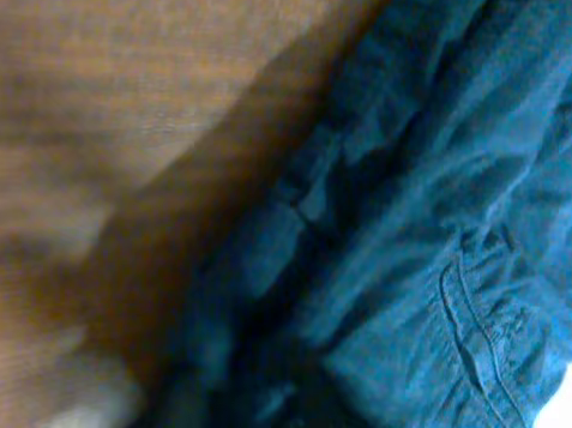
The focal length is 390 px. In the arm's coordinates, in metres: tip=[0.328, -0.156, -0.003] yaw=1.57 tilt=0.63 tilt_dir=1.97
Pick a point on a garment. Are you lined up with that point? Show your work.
Garment: pixel (399, 295)
Spot straight below the gripper: (234, 337)
Gap right in the picture ≈ 0.070 m
Gap up in the picture ≈ -0.006 m (measured parallel to the ground, though from here the point appears above the landing spot)
Picture right, in the arm's axes = (cos(yaw), sin(yaw)) = (cos(1.57), sin(1.57)) = (0.001, 1.000)
Picture up, in the arm's axes = (-sin(yaw), cos(yaw)) = (-1.000, 0.001)
Move = gap right × picture right + gap up × picture up = 0.070 × (0.001, 1.000) + (-0.006) × (-1.000, 0.001) = (0.006, 0.070) m
Target = tip + move = (0.328, -0.156) + (0.006, 0.070) = (0.334, -0.086) m
Distance to move = √(0.006² + 0.070²) = 0.070 m
Lined up (within 0.02 m)? 0.070 ≥ 0.02, so no
